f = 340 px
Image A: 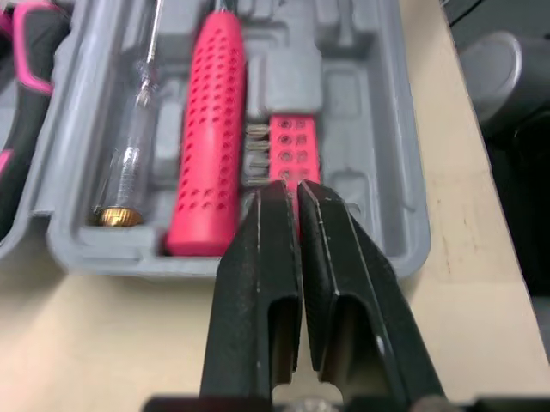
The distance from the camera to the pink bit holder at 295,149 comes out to 117 mm.
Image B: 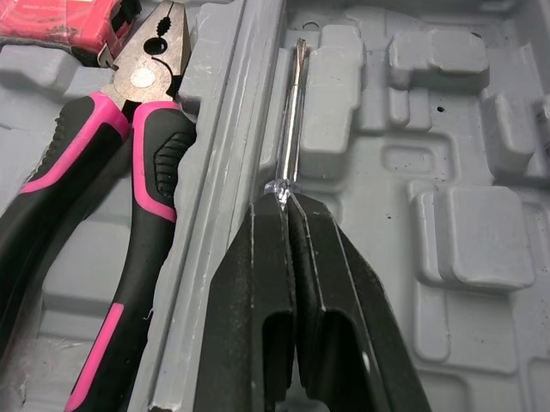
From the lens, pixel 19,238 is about 95 mm away.
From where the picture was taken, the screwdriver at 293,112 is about 117 mm away.
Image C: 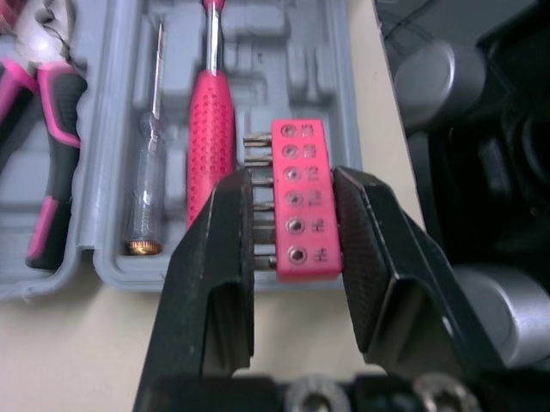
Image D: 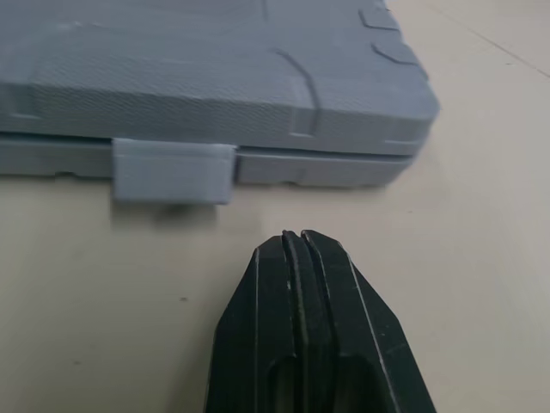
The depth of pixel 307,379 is 56 mm.
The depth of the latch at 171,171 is 107 mm.
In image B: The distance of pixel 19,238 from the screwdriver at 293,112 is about 92 mm.
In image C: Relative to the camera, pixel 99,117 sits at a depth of 161 mm.
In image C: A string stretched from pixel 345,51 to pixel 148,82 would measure 115 mm.
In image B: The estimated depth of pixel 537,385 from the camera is 90 mm.
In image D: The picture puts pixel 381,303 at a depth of 65 mm.
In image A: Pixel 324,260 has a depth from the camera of 64 mm.
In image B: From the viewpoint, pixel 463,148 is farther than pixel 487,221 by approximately 29 mm.
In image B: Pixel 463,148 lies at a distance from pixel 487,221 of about 39 mm.
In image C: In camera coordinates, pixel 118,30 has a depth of 175 mm.
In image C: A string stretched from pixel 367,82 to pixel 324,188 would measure 146 mm.
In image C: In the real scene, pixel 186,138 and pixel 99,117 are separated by 42 mm, point to point.
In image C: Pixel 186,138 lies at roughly 172 mm from the camera.
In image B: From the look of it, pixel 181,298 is 87 mm from the camera.
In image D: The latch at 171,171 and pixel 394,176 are 89 mm apart.
